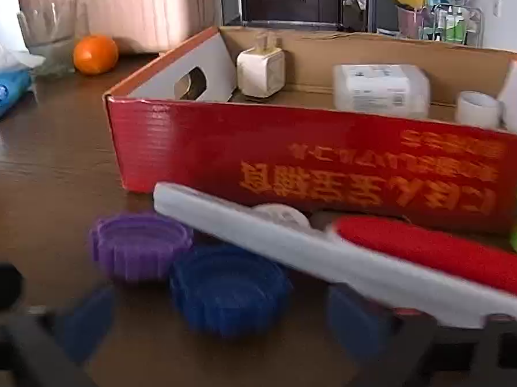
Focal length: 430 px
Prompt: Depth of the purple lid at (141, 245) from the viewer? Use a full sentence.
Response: Looking through the camera, the purple lid at (141, 245) is about 20.9 centimeters away.

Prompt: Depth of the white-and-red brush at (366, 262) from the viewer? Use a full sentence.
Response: Looking through the camera, the white-and-red brush at (366, 262) is about 17.1 centimeters away.

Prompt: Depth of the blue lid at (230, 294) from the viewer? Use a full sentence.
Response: Looking through the camera, the blue lid at (230, 294) is about 17.9 centimeters away.

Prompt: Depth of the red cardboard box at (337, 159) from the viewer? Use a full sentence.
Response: Looking through the camera, the red cardboard box at (337, 159) is about 23.1 centimeters away.

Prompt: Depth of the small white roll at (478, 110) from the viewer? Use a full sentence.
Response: Looking through the camera, the small white roll at (478, 110) is about 33.6 centimeters away.

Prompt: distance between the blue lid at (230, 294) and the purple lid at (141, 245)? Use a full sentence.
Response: In the real scene, the blue lid at (230, 294) and the purple lid at (141, 245) are separated by 5.6 centimeters, point to point.

